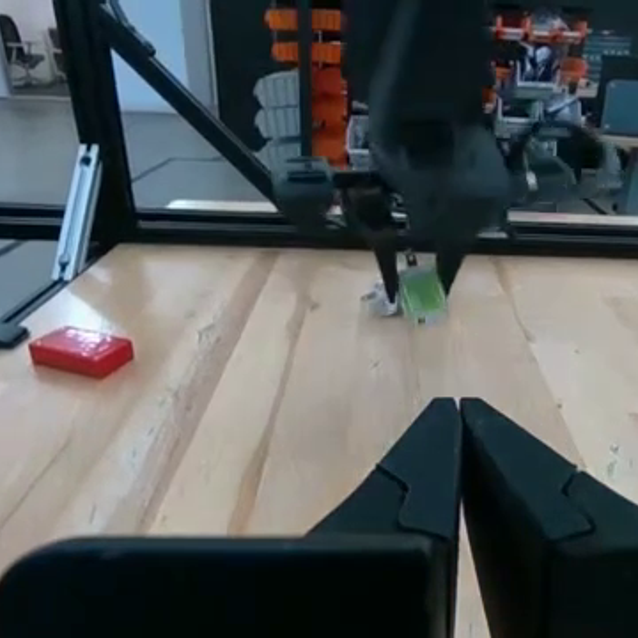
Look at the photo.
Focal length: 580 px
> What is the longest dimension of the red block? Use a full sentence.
Taking its longest dimension, the red block measures about 7.2 cm.
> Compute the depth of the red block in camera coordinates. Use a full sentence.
From the viewpoint of this photo, the red block is 40.1 cm away.
